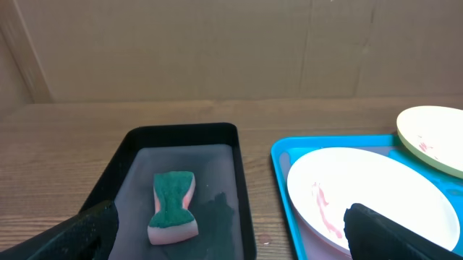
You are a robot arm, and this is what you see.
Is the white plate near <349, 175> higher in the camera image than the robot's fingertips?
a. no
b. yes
b
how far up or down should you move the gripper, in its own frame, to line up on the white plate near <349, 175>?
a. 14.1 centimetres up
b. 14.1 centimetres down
b
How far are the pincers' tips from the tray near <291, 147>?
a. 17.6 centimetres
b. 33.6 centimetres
b
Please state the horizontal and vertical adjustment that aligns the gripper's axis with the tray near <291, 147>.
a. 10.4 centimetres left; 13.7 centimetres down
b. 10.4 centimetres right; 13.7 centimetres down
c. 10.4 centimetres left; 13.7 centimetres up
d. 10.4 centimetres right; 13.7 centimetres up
b
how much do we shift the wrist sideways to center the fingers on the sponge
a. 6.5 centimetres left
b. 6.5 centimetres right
a
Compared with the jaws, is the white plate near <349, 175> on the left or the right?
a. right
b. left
a
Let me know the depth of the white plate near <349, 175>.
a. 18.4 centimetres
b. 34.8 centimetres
b
